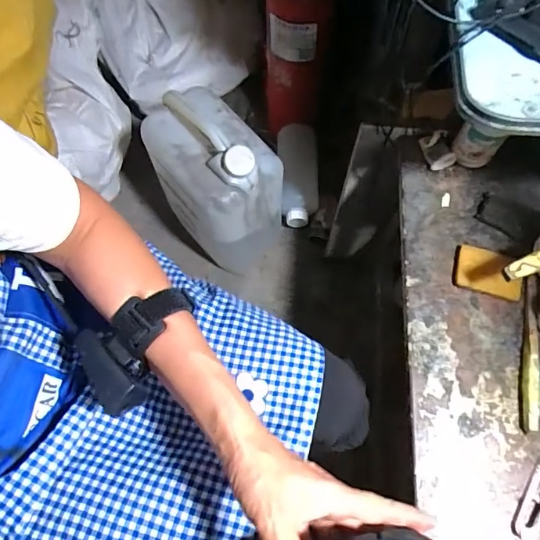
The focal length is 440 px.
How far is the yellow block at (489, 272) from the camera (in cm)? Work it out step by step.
Edge pixels: (454, 263), (522, 281)
True size ≈ 7.9 cm
Size in pixels = √((522 − 454)² + (281 − 263)²) = 70 px
Depth = focal length × true size / size in pixels = 440 × 7.9 / 70 = 49.7 cm
